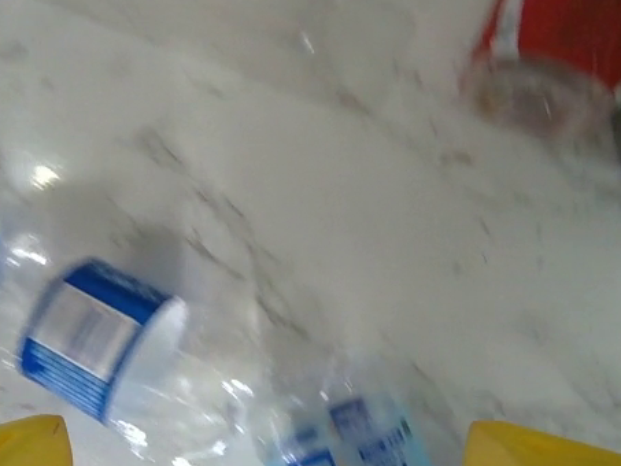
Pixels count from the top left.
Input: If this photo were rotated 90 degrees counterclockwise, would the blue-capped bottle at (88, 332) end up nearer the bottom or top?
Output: Bottom.
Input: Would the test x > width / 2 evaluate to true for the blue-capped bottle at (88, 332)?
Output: No.
